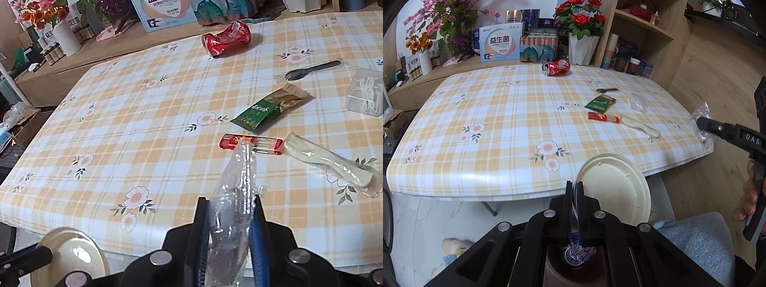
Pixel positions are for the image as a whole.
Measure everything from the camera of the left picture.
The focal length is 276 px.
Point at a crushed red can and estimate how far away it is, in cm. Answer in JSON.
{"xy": [227, 37], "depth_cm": 56.3}
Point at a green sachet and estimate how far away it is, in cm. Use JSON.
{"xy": [269, 108], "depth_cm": 38.4}
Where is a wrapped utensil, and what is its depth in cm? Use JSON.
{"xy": [334, 167], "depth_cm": 29.1}
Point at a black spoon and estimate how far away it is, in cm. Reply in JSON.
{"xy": [311, 69], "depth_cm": 44.9}
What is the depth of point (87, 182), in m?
0.412
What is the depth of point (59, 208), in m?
0.386
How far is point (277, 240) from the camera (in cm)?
8.8
